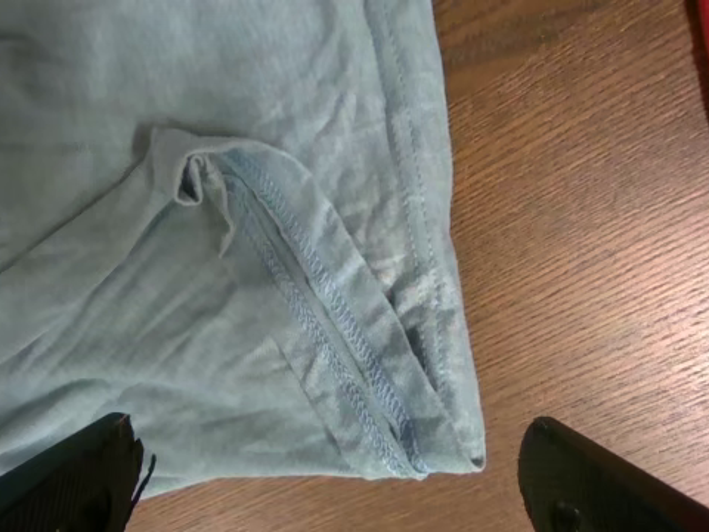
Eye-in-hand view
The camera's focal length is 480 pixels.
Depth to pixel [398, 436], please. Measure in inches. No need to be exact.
7 in
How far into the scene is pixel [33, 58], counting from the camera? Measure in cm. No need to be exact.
17 cm
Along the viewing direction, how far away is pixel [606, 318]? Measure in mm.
176 mm
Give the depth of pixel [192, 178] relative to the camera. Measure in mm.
165 mm
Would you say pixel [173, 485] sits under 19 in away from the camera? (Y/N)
Y
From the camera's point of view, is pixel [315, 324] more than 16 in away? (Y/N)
N
